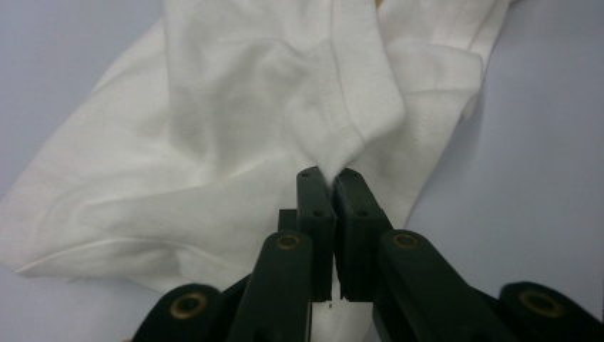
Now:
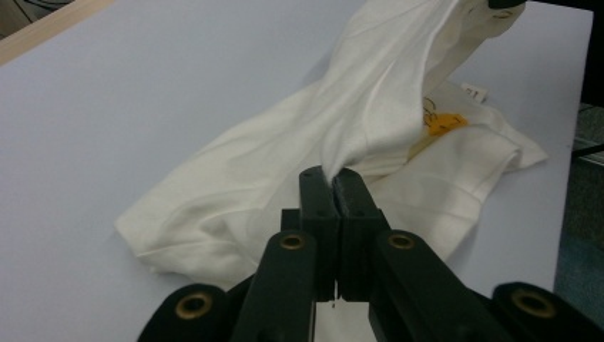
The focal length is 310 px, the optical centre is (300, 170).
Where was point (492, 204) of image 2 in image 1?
[499, 58]
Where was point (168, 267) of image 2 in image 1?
[75, 275]
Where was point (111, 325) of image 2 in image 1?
out of view
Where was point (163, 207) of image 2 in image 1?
[44, 202]
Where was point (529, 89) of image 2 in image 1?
out of view
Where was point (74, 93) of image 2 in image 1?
out of view
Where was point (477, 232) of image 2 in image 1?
[483, 107]
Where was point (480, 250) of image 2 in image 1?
[491, 131]
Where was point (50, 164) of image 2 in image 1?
out of view
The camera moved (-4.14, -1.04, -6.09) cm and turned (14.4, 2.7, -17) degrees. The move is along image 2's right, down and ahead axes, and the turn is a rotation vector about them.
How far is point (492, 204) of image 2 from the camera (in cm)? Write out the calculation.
Match in image 1: (499, 58)
Lens distortion: small
Without the rotation = (499, 58) rotated by (-14.4, -2.7, 17) degrees = (484, 197)
Parallax in x = 484 − 492 = -8 px, too small to triangulate
Depth ≈ 20.3 cm
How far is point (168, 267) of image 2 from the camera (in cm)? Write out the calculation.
Match in image 1: (75, 275)
Lens distortion: small
Without the rotation = (75, 275) rotated by (-14.4, -2.7, 17) degrees = (-9, 289)
Parallax in x = -9 − 168 = -177 px
Pixels from centre = -9 − 300 = -309 px
Depth = (focal length × move right − pixels from centre × move ahead) ÷ parallax = (310 × (-4.14) − (-309) × (-6.09)) ÷ (-177) = (-1283.4 − 1881.81) ÷ (-177) = -3165.21 ÷ (-177) = 17.9 cm
